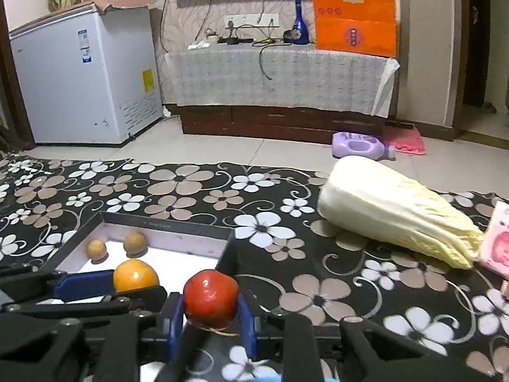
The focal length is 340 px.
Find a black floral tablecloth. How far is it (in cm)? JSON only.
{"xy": [320, 301], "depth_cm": 29.9}
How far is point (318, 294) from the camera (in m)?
0.31
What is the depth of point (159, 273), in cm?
35.2
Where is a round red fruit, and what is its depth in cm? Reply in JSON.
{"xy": [211, 305], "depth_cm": 13.1}
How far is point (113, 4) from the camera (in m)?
1.50
